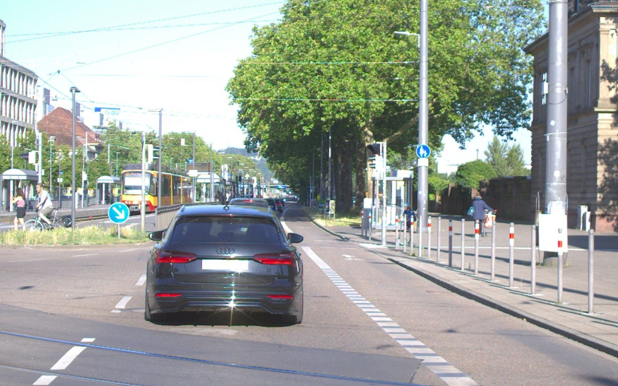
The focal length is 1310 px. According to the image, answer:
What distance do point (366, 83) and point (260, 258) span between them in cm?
5597

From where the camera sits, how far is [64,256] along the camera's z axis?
31.7m

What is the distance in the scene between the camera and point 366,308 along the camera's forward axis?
62.0ft

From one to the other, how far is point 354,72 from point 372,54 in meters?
1.43

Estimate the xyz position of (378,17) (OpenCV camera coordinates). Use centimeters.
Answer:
(396, -996, 7511)

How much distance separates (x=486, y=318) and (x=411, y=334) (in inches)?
114

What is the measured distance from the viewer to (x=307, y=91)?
235 feet

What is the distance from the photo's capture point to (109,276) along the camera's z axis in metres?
24.8

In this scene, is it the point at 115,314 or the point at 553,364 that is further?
the point at 115,314

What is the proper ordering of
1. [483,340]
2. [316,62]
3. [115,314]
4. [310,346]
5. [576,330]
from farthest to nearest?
[316,62] > [115,314] > [576,330] > [483,340] > [310,346]

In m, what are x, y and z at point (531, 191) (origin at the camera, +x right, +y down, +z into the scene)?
(13.05, -0.08, 76.99)

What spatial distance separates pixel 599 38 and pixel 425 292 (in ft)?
130

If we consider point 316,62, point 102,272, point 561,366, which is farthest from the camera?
point 316,62

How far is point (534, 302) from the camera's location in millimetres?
19752

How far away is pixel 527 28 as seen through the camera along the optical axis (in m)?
74.9

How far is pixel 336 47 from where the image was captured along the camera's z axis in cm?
7289

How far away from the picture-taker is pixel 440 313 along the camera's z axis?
18.2 m

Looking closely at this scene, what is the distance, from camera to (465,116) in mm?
77925

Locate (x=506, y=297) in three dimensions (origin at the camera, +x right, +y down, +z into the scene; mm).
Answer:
(3121, 1646, 20734)

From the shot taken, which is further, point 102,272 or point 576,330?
point 102,272

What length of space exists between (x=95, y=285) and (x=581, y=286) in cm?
846

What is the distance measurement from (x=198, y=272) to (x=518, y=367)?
3994mm
